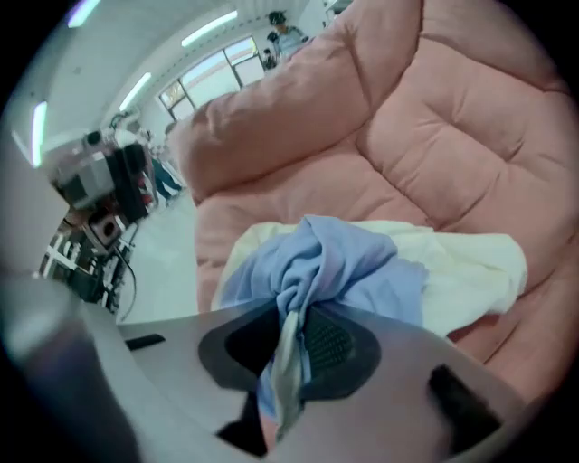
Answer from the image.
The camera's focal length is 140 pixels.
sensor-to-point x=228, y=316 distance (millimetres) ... 69
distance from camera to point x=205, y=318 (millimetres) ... 62
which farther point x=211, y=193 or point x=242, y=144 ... point x=211, y=193
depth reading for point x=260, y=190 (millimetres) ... 240
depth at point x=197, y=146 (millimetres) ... 187
